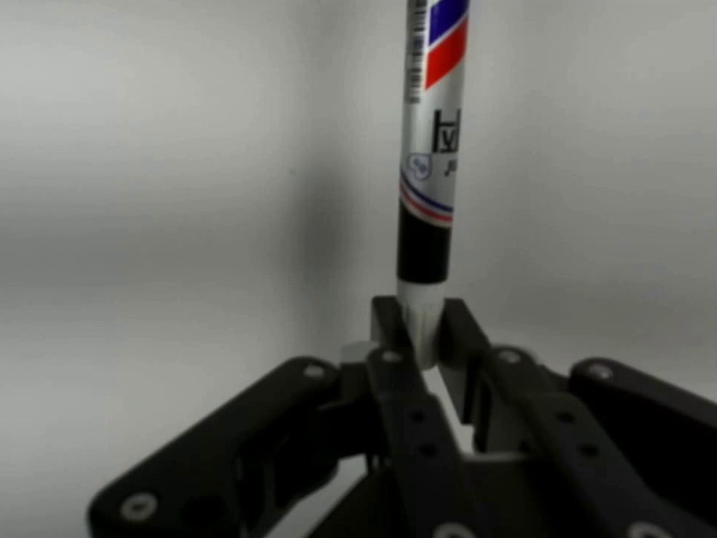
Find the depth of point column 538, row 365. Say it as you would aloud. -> One hundred twenty-nine millimetres.
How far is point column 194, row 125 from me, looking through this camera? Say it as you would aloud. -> Two hundred eight millimetres.
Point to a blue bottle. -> Not in the image.
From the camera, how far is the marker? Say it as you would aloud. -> One hundred thirty-nine millimetres.
